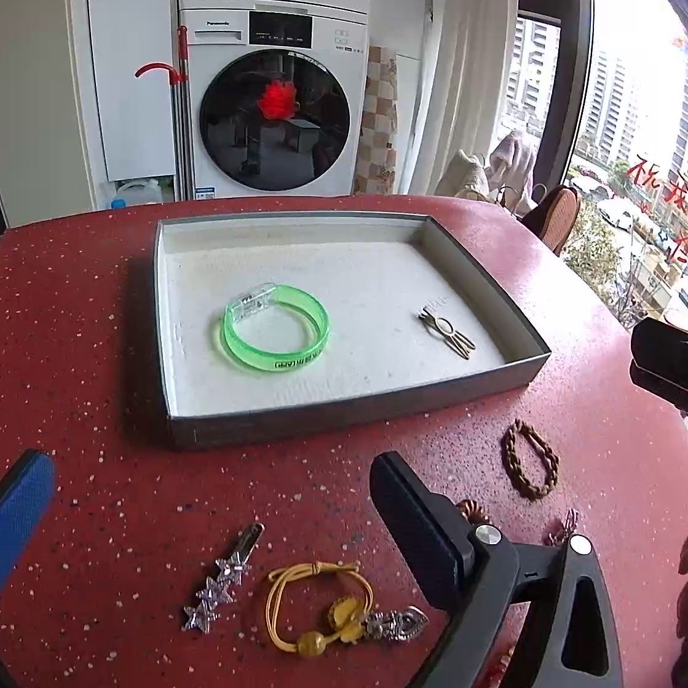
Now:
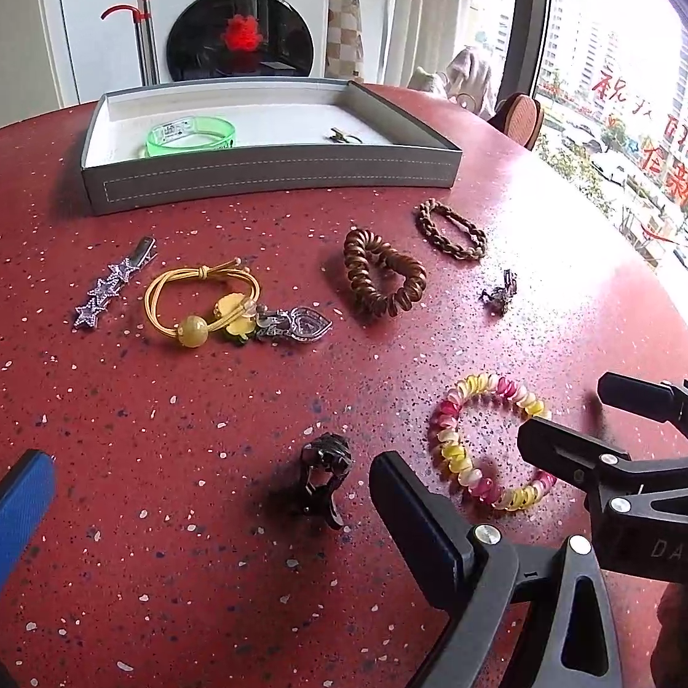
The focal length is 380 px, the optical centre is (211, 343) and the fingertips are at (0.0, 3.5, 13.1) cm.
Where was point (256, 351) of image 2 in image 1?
[362, 649]
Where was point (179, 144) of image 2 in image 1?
[262, 329]
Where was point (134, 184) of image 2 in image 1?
[229, 431]
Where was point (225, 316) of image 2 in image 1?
[340, 627]
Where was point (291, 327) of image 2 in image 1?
[395, 628]
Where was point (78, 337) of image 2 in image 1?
[190, 637]
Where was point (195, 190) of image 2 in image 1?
[293, 429]
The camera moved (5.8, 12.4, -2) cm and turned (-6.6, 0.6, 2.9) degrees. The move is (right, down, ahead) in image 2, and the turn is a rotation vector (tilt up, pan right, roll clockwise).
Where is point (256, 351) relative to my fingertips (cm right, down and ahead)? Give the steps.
Same point in image 1: (362, 649)
Lens distortion: too large to triangulate
Depth ≈ 16.4 cm
Right of the camera = (x - centre x) × depth / focal length = (256 - 211) × 16.4 / 380 = 1.9 cm
Down from the camera = (y - centre y) × depth / focal length = (351 - 343) × 16.4 / 380 = 0.3 cm
From the fingertips = (right, down, depth) - fingertips = (1.9, 0.3, 16.4) - (0.0, 3.5, 13.1) = (1.9, -3.2, 3.3) cm
Between the fingers? no
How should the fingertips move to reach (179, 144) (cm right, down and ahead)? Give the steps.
Same point in image 1: (262, 329)
Lens distortion: too large to triangulate
Depth ≈ 29.5 cm
Right of the camera ≈ -2.8 cm
Down from the camera ≈ -17.2 cm
From the fingertips = (right, down, depth) - fingertips = (-2.8, -17.2, 29.5) - (0.0, 3.5, 13.1) = (-2.8, -20.7, 16.4) cm
Between the fingers? no
